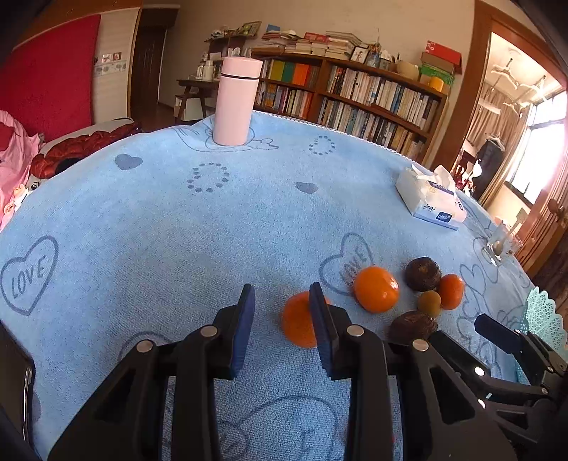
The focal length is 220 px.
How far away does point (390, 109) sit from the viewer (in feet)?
3.38

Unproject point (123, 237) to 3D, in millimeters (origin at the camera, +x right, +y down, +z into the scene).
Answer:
(-135, 3, 152)

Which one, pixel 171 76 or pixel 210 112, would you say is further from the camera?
pixel 171 76

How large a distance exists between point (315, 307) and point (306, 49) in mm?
1698

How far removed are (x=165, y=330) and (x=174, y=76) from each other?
4524mm

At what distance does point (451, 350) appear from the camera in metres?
0.09

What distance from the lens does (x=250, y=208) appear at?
22.9cm

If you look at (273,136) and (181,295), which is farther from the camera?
(273,136)

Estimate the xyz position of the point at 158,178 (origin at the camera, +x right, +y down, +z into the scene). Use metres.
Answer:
(-0.139, -0.063, 0.213)

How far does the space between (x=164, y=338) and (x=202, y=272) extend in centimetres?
6.2

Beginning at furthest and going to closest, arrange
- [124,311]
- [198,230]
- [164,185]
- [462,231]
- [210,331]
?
1. [462,231]
2. [164,185]
3. [198,230]
4. [124,311]
5. [210,331]

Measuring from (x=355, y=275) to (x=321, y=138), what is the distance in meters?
0.32

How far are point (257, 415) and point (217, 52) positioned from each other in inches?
119.47

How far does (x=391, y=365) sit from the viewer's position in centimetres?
6.3

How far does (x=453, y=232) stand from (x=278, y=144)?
362 millimetres

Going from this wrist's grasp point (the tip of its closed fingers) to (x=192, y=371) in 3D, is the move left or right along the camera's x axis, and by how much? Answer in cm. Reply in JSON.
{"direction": "left", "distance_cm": 2.8}

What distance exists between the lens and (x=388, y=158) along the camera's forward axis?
0.41 m

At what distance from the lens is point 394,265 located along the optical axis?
216mm

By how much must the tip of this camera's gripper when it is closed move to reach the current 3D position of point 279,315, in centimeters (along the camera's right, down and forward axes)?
(-0.1, 2.5, 2.3)

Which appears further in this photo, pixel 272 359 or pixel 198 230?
pixel 198 230

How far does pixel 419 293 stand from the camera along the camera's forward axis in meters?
0.19

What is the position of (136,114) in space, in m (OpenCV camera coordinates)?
(-2.325, -1.924, 2.538)

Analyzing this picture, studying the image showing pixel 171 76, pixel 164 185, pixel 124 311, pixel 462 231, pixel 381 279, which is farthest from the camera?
pixel 171 76

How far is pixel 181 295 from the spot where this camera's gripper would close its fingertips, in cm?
7.5

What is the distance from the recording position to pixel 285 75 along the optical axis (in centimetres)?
144.1

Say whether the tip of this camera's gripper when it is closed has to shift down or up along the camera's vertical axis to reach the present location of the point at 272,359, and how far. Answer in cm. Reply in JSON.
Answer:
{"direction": "down", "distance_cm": 4.8}

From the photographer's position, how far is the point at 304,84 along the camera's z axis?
1.37m
